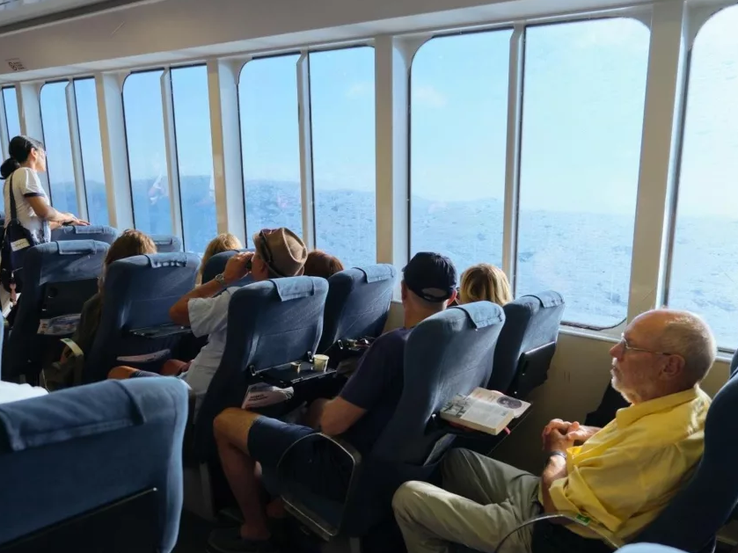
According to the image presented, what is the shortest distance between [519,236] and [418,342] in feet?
6.45

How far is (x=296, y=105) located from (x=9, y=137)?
5268mm

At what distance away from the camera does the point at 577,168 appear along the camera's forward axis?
321cm

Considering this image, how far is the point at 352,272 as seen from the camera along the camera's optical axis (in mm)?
2681

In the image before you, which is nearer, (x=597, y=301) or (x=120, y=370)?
(x=120, y=370)

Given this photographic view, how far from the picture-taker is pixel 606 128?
308 centimetres

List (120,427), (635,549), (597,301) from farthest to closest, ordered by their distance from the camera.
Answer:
(597,301) > (120,427) > (635,549)

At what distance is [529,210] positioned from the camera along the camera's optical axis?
3417mm

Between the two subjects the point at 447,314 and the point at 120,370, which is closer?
the point at 447,314

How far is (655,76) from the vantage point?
9.03 feet

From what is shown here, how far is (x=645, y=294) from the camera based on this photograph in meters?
2.91

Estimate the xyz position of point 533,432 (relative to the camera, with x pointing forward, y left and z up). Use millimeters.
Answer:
(2979, -812, -775)

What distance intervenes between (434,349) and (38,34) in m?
5.77

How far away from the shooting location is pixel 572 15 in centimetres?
306

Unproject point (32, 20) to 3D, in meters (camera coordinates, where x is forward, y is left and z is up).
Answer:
(5.54, 3.21, 2.45)

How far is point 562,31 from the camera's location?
3.18 meters

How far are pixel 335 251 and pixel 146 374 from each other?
7.15 feet

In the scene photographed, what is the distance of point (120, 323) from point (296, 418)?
2.96ft

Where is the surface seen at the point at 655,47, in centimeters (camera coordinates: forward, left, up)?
(274, -130, 104)

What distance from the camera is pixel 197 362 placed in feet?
8.19

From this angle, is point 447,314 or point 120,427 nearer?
point 120,427

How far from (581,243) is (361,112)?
1732 millimetres

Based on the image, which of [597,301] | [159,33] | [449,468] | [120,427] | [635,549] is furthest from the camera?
[159,33]
